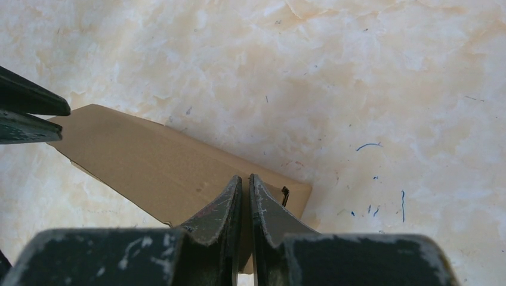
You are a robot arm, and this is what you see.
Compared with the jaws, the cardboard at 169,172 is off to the left.
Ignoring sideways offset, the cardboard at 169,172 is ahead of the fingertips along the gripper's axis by 1 cm.
